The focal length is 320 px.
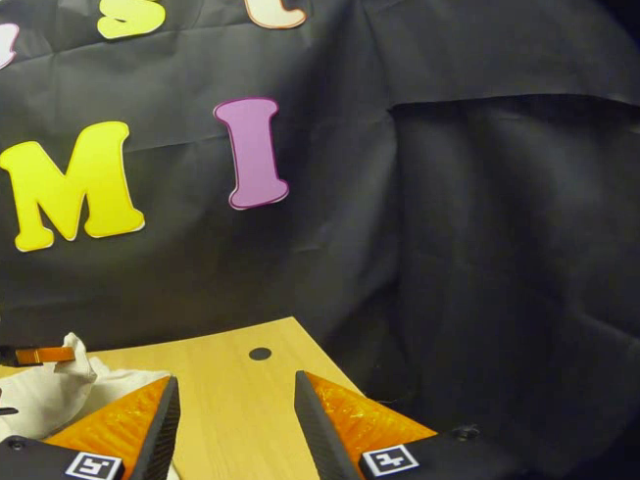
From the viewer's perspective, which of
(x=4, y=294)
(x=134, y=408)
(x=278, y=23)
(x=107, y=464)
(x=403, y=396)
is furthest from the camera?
(x=403, y=396)

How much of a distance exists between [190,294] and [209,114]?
528 mm

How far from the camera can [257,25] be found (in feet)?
2.286

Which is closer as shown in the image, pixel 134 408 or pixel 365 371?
pixel 134 408

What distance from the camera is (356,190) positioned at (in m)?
0.901

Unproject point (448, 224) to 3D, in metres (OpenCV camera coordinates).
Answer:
(0.334, -0.043, 0.766)

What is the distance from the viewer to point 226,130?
71.6 cm

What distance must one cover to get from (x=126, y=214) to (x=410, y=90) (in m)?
0.835

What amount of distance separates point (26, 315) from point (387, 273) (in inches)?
41.64

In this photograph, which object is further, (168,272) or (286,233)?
(286,233)

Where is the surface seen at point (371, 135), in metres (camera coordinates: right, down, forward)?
(0.169, -0.344, 0.887)

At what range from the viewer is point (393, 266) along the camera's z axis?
3.153ft

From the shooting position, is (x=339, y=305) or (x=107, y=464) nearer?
(x=107, y=464)

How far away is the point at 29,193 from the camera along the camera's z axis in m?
0.505

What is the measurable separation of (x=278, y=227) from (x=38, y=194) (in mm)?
631

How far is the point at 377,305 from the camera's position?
0.983 m

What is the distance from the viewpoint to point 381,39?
788 mm

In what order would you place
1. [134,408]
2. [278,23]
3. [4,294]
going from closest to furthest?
[134,408] → [4,294] → [278,23]

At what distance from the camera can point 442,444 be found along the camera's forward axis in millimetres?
73

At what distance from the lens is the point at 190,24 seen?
61.8 cm

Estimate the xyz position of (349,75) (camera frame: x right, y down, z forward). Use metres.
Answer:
(0.121, -0.548, 0.832)

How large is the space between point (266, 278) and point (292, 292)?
0.096 metres

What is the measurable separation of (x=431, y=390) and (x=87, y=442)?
93.1 cm
